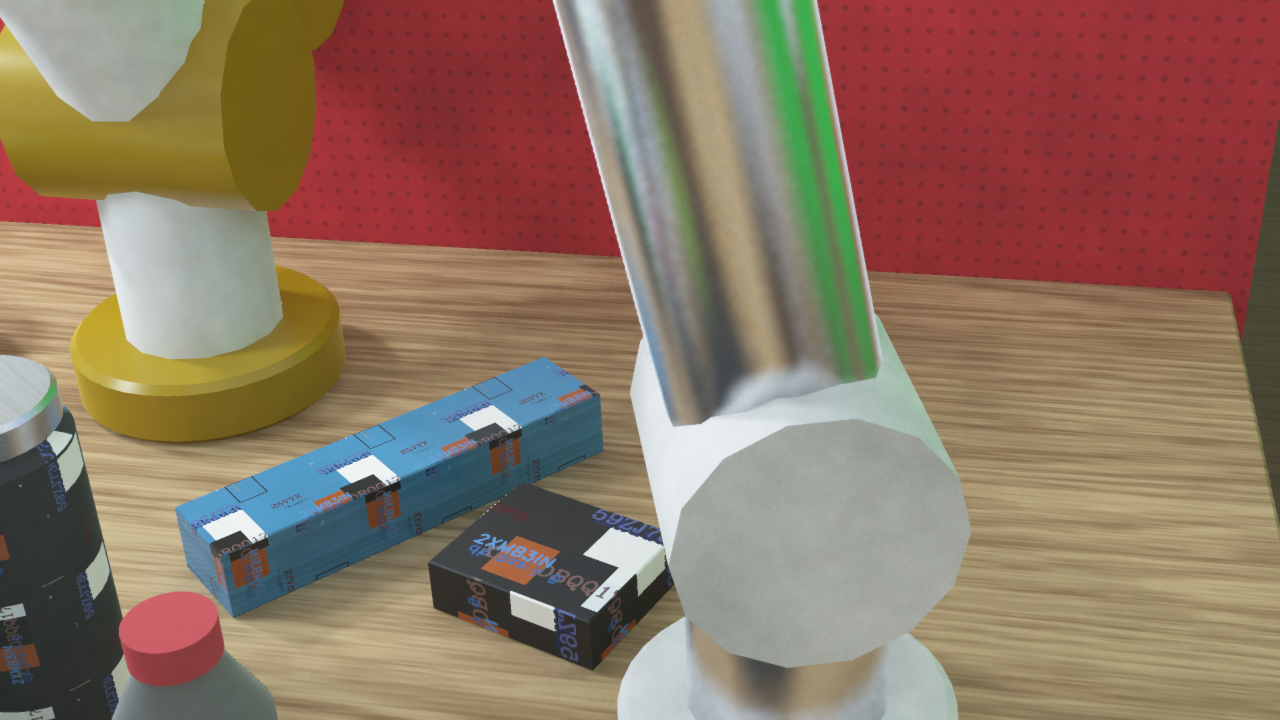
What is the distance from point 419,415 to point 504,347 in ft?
0.433

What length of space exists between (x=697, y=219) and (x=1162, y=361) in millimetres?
486

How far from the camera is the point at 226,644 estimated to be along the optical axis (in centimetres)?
72.6

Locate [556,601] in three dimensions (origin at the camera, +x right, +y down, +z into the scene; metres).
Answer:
(-0.035, 0.100, 0.700)

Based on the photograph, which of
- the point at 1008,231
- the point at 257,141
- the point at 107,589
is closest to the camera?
the point at 107,589

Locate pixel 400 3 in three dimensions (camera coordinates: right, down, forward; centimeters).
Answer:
(-13.8, -20.5, 97.1)

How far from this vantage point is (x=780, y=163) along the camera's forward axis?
48.6cm

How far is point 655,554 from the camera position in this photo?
2.381 feet

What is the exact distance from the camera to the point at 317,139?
3.369 feet

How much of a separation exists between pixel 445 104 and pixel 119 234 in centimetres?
23.1

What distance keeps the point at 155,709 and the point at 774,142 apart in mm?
256

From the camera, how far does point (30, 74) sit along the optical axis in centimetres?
79.6

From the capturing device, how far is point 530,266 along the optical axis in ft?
3.348

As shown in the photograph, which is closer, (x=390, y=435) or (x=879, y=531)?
(x=879, y=531)

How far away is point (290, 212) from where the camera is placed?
3.468 ft

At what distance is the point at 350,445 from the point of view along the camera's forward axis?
0.793m

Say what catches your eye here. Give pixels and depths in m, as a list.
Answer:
- box (553, 574): 0.716 m

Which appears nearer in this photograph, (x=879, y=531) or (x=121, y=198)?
(x=879, y=531)
